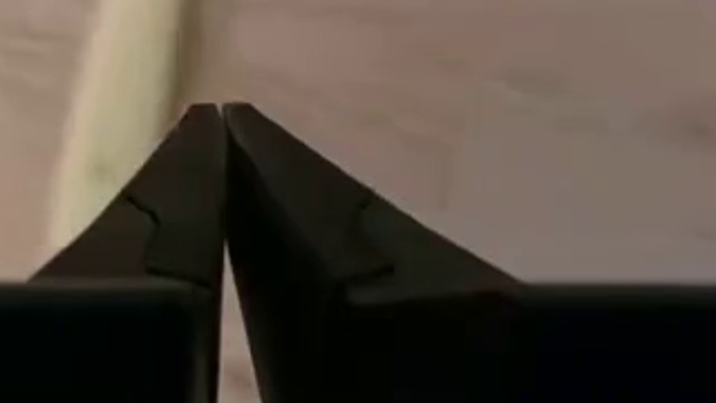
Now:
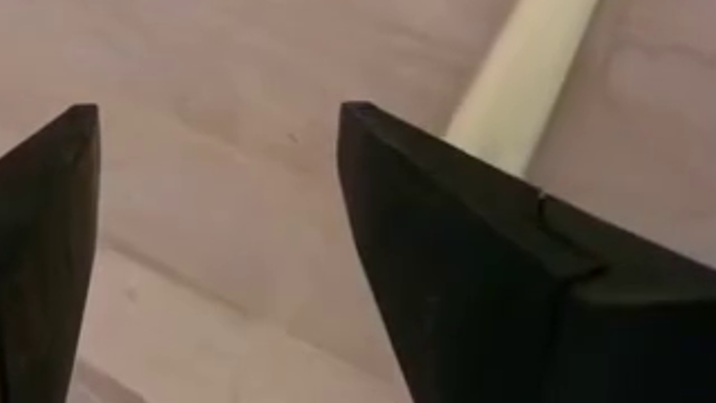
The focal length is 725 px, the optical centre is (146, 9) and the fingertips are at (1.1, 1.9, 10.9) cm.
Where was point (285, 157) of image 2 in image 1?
out of view
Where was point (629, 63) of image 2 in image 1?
[245, 24]
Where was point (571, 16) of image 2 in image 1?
out of view
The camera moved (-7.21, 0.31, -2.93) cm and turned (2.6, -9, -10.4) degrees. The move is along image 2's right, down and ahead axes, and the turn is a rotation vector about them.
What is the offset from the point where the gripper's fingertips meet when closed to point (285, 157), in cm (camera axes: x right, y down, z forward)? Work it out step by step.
Same point in image 1: out of view, so can't triangulate
Depth ≈ 21.3 cm
Right of the camera = (x - centre x) * depth / focal length = (285 - 146) * 21.3 / 725 = 4.1 cm
Down from the camera = (y - centre y) * depth / focal length = (157 - 9) * 21.3 / 725 = 4.3 cm
Offset = (right, down, depth) - fingertips = (4.1, 4.3, 21.3) - (1.1, 1.9, 10.9) = (3.0, 2.4, 10.4) cm
Between the fingers? no
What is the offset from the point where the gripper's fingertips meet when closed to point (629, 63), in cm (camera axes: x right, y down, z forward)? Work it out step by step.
Same point in image 1: (245, 24)
Lens distortion: small
With the camera's turn undone = (245, 24) rotated by (-2.6, 9, 10.4) degrees = (357, 87)
Disparity in x = 357 - 629 = -272 px
Pixels from centre = 357 - 146 = 211 px
Depth = (focal length * move right - pixels from centre * move ahead) / disparity = (725 * (-7.21) - 211 * (-2.93)) / (-272) = (-5227.25 - (-618.23)) / (-272) = -4609.02 / (-272) = 16.9 cm
Right of the camera = (x - centre x) * depth / focal length = (629 - 146) * 16.9 / 725 = 11.3 cm
Down from the camera = (y - centre y) * depth / focal length = (63 - 9) * 16.9 / 725 = 1.3 cm
Offset = (right, down, depth) - fingertips = (11.3, 1.3, 16.9) - (1.1, 1.9, 10.9) = (10.2, -0.6, 6.0) cm
Between the fingers? no
